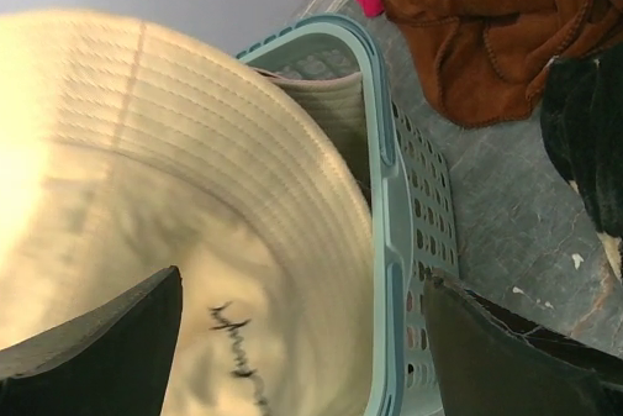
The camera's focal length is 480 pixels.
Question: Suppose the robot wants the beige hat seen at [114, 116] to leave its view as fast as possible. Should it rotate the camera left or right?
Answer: Right.

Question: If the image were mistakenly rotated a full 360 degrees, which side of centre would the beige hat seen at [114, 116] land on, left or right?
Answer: Left.

